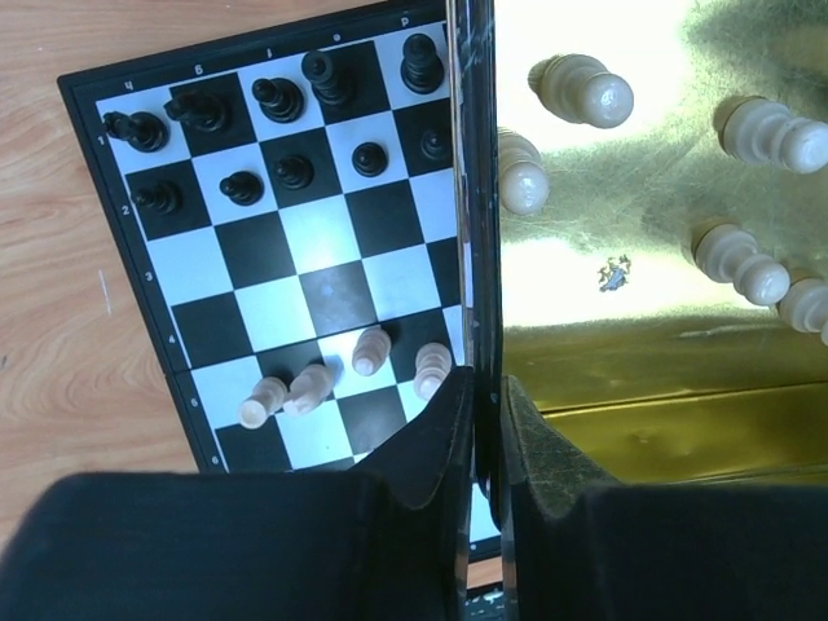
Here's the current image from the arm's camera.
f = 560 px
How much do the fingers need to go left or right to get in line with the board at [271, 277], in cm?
10.5 cm left.
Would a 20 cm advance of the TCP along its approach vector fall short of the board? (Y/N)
N.
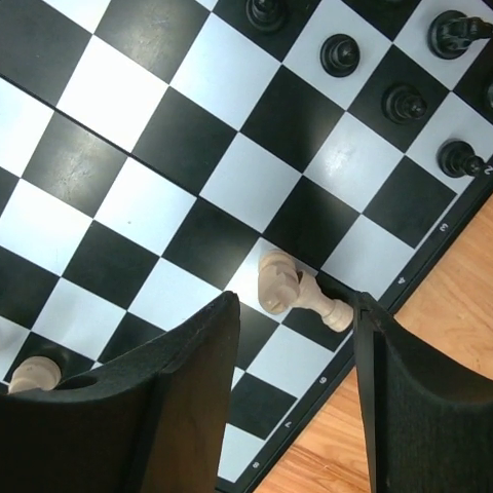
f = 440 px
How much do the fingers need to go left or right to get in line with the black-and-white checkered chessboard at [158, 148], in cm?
5.7 cm left.
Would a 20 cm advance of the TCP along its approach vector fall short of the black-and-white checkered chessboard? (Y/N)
N.
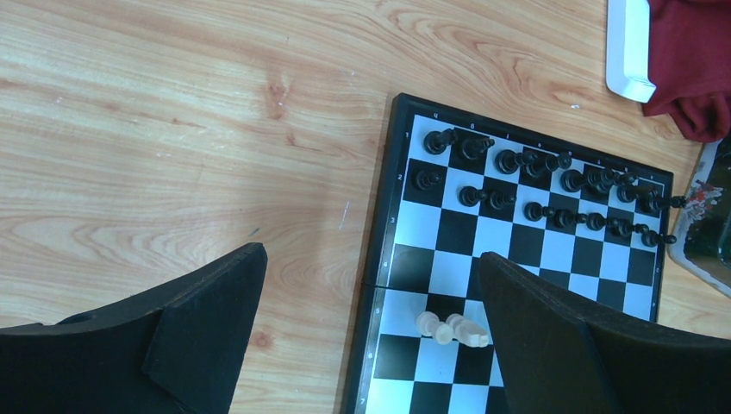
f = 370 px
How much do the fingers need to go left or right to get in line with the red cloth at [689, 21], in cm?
27.9 cm right.
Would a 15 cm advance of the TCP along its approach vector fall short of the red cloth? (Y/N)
Y.
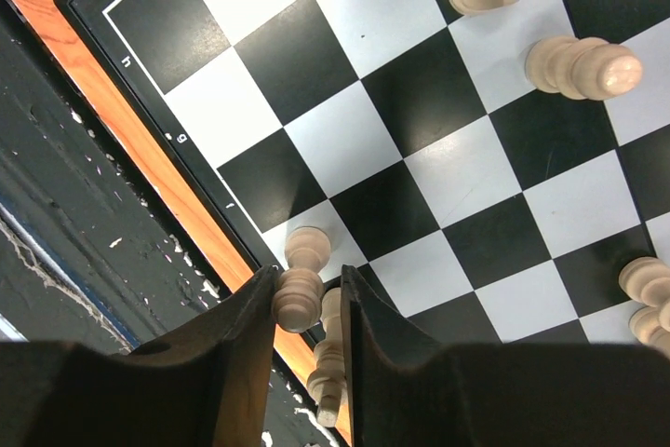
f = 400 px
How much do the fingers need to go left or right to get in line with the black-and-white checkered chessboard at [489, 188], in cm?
6.5 cm right.
